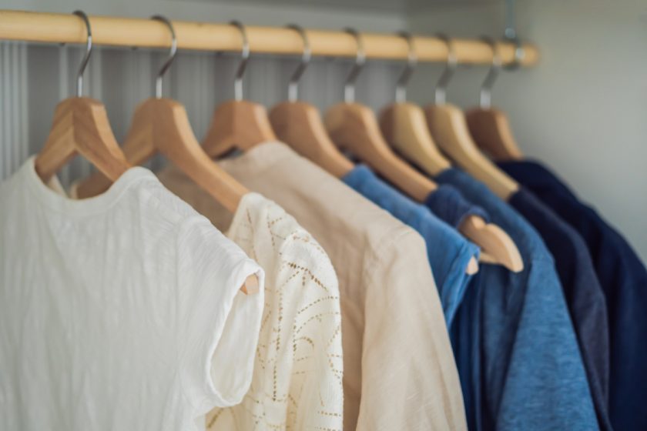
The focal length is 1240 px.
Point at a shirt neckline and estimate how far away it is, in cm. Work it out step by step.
Pixel: (83, 203)
Edge pixels: (32, 191), (154, 178)
Span in pixels = √((154 - 32)² + (191 - 178)²) = 123 px
Actual span ≈ 13.2 cm
Distance from the camera = focal length × actual span / span in pixels = 1240 × 13.2 / 123 = 133.1 cm
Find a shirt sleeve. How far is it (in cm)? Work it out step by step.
Pixel: (216, 316)
Edge pixels: (206, 219), (220, 405)
Span in pixels = √((220 - 206)² + (405 - 219)²) = 187 px
Actual span ≈ 17.5 cm
Distance from the camera = focal length × actual span / span in pixels = 1240 × 17.5 / 187 = 116.0 cm
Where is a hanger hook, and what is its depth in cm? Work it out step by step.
Pixel: (87, 53)
Edge pixels: (81, 96), (85, 12)
Span in pixels = √((85 - 81)² + (96 - 12)²) = 84 px
Actual span ≈ 9.2 cm
Distance from the camera = focal length × actual span / span in pixels = 1240 × 9.2 / 84 = 135.8 cm
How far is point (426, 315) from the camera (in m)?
1.254
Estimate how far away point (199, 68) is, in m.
1.656
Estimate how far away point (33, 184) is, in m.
1.380
